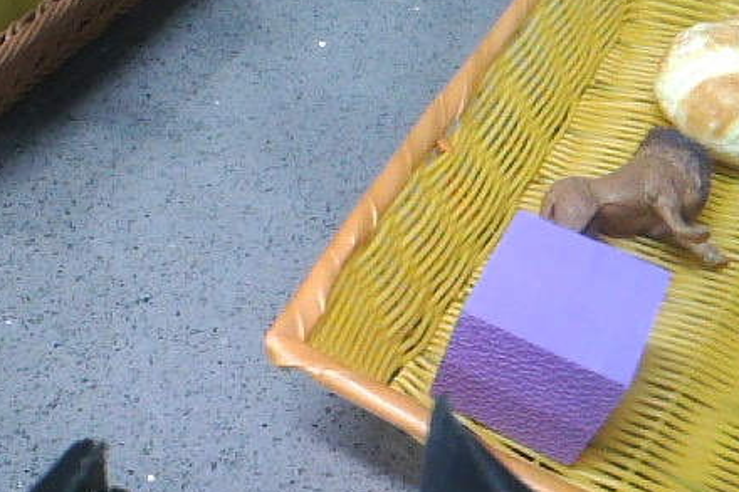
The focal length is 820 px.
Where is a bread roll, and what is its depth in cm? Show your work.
Pixel: (729, 86)
Edges: (724, 20), (724, 162)
Size in pixels = 162 - 20 = 142 px
Physical size: about 7.1 cm
Depth = focal length * physical size / size in pixels = 820 * 7.1 / 142 = 41.0 cm
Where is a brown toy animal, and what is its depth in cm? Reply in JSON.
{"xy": [639, 193], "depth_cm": 38.4}
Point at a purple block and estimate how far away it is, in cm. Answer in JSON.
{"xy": [555, 331], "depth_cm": 28.9}
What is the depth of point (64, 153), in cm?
46.3
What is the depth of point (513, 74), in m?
0.418
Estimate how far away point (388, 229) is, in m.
0.341
